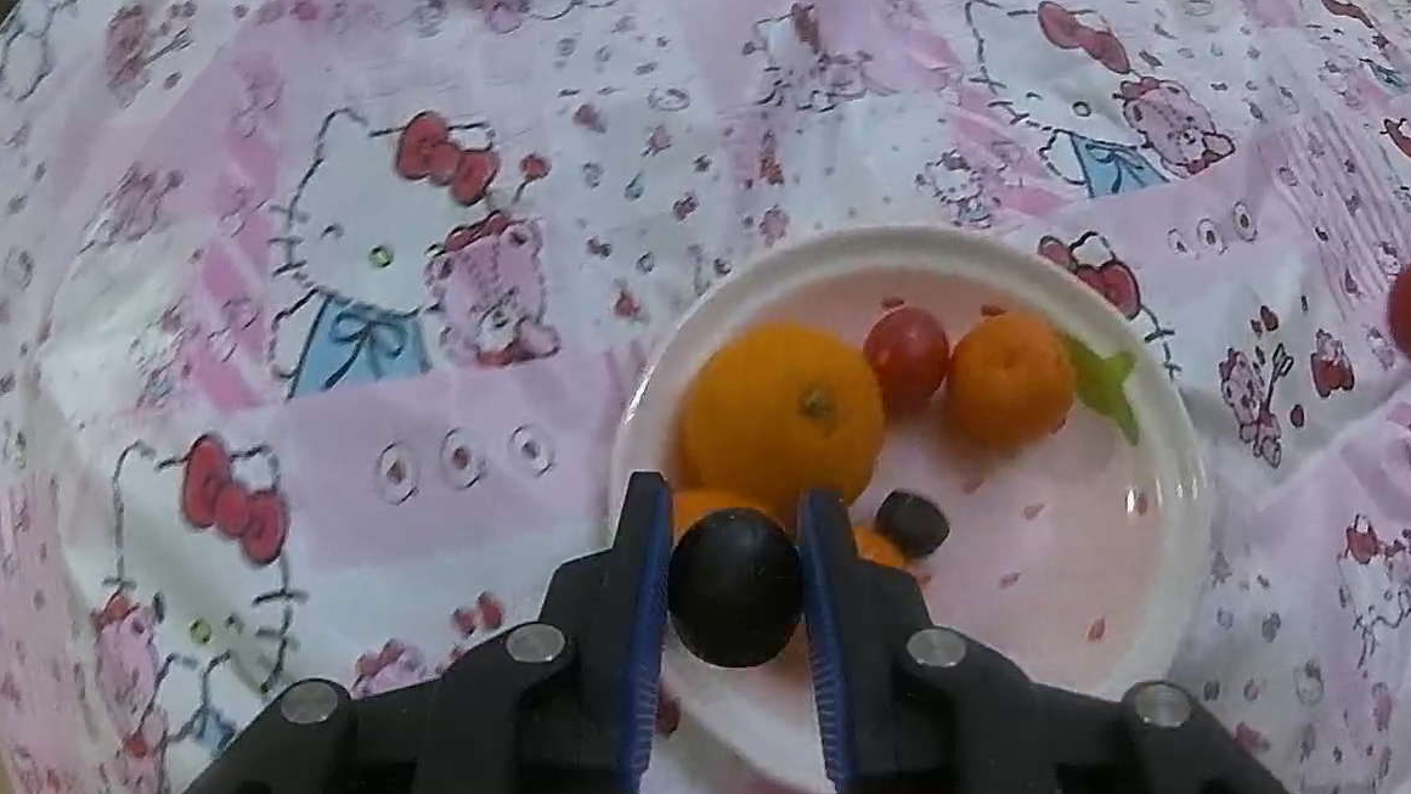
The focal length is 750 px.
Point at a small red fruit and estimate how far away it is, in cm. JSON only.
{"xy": [906, 353], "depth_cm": 24.5}
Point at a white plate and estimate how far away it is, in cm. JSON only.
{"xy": [1164, 411], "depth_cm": 23.4}
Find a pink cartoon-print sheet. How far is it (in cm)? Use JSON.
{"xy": [362, 144], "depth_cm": 28.5}
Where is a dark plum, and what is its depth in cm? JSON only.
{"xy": [733, 593], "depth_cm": 10.7}
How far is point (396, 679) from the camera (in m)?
0.187
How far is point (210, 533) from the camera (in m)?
0.191
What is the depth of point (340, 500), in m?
0.210
